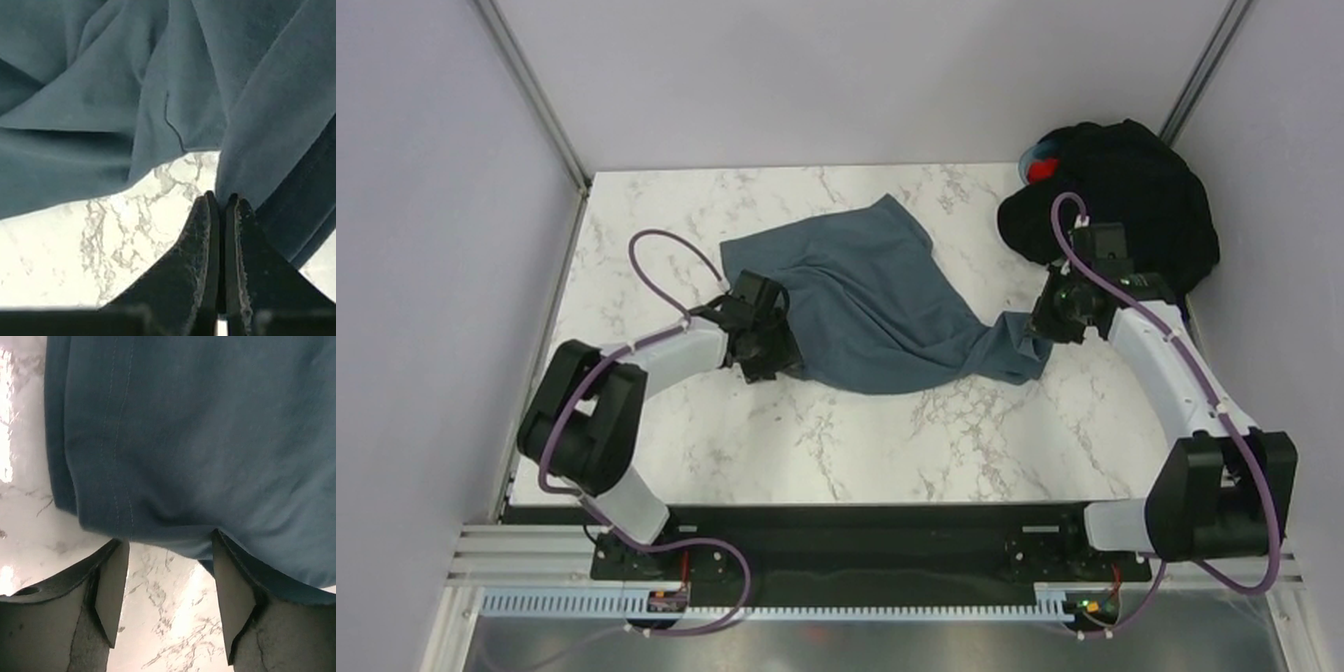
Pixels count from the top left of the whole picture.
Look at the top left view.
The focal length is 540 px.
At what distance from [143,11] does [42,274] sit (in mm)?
208

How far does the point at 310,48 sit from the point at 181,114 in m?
0.10

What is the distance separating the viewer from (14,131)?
30.7 cm

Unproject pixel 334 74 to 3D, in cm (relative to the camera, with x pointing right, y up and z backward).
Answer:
(4.9, 2.8, -15.5)

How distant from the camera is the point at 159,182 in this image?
0.31 meters

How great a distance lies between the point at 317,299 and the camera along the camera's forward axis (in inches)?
3.21

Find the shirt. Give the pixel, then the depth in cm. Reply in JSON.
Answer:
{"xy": [317, 52], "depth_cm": 15.5}

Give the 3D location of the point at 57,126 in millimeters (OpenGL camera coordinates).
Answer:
(-57, 22, -290)

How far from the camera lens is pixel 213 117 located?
9.65 inches

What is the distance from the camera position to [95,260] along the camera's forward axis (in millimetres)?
354

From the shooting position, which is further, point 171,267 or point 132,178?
point 132,178

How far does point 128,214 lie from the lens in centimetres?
32.6

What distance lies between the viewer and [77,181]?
319 mm

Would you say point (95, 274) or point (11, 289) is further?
point (11, 289)

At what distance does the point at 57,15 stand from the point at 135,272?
161 millimetres

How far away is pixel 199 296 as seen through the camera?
84mm

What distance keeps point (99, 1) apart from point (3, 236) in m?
0.19

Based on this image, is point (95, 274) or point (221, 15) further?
point (95, 274)
